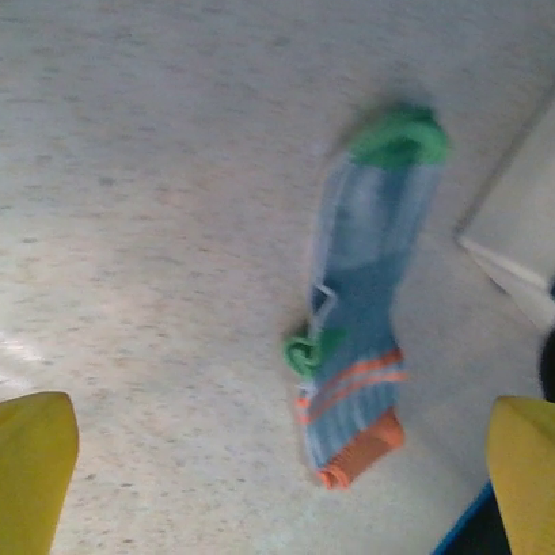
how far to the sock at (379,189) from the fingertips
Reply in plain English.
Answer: Around 0.237 m to the sock at (379,189).
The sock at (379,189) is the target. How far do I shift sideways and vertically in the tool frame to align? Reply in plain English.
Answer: You'd move 0.058 m right and 0.049 m down.
